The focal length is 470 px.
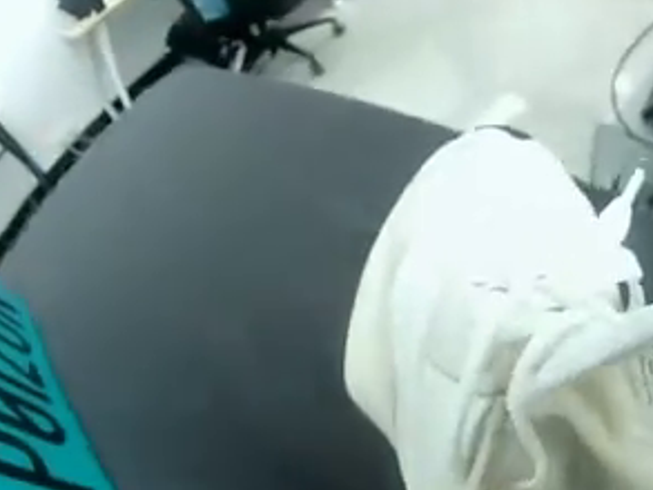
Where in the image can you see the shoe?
(491,328)

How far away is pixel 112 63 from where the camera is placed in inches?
83.43

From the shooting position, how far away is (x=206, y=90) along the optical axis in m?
0.623

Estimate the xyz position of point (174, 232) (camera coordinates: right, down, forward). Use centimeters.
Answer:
(-14.8, -1.7, 44.5)

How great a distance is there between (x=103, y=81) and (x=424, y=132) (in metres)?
2.872

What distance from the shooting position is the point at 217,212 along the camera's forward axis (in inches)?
17.05

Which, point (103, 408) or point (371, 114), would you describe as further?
point (371, 114)

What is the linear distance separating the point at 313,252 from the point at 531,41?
1.822 metres

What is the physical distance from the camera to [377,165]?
0.386m

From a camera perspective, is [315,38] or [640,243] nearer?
[640,243]

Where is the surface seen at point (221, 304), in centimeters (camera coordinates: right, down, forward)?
(-8.3, 4.3, 36.3)

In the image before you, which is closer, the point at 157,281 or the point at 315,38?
the point at 157,281

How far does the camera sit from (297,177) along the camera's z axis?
16.41 inches

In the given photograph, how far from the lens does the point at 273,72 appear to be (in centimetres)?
223.1

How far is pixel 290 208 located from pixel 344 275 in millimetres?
93

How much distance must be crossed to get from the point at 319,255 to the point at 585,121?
4.456 ft

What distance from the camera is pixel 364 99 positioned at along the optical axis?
179.8 centimetres

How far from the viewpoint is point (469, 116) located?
152.7 centimetres
